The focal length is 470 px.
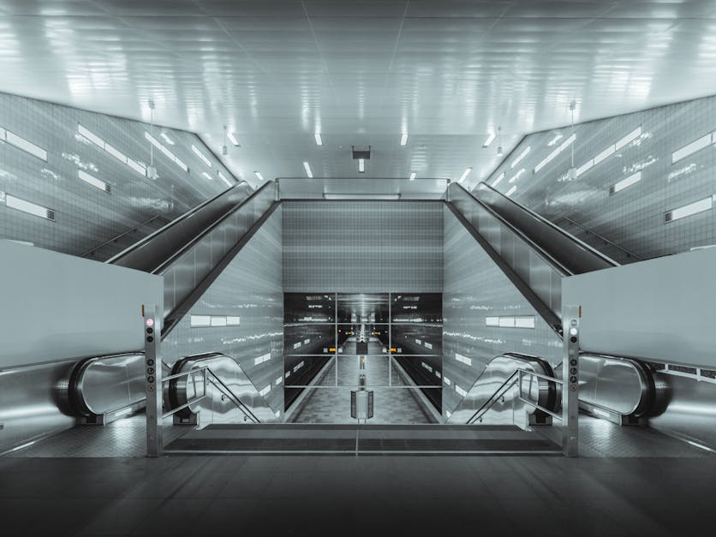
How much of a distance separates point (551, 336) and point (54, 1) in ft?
29.0

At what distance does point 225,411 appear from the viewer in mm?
8480

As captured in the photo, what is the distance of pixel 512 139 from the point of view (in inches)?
642

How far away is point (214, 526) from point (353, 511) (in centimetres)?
98

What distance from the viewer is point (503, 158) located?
61.2 ft

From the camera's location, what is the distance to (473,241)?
41.9 ft

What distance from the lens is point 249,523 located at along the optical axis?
10.7 ft

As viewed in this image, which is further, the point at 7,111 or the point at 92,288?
the point at 7,111

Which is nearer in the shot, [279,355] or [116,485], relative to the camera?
[116,485]

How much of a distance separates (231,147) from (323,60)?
31.7ft

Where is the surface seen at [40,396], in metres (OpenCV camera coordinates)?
(-3.75, 1.51, 5.53)

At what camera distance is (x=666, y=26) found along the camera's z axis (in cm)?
639

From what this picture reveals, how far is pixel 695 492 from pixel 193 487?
4171 mm

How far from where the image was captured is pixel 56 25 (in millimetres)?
6457

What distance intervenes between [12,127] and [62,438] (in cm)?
621

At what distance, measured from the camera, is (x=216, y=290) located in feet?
35.1

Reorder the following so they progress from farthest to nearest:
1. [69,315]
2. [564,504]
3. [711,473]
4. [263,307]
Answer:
[263,307] → [69,315] → [711,473] → [564,504]

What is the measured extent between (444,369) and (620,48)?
479 inches

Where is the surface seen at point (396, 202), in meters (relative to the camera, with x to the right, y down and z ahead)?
(1.41, -2.38, 16.77)

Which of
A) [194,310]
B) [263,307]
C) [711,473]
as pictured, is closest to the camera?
[711,473]

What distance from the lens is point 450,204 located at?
16.2 metres

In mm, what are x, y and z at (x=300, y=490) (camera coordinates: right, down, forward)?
(-476, 1829, 3846)

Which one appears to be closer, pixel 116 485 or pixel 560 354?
pixel 116 485
